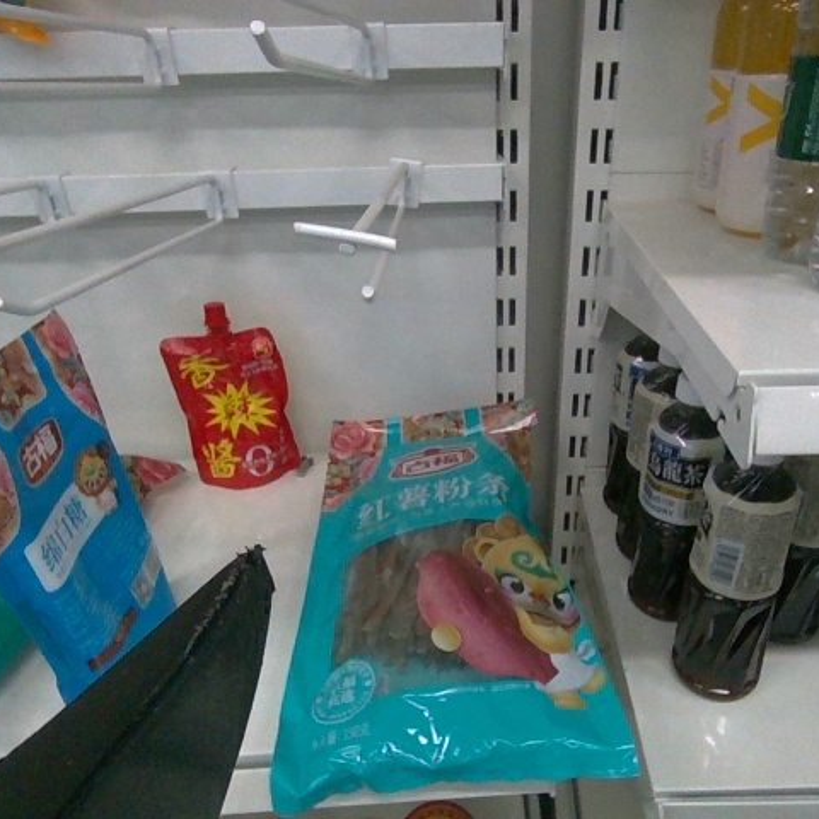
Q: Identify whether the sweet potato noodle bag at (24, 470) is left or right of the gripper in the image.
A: left
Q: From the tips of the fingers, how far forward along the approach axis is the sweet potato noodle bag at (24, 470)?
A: 22.8 centimeters
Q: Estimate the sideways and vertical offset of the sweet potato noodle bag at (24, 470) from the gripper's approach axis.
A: left by 25.4 centimeters, down by 13.7 centimeters
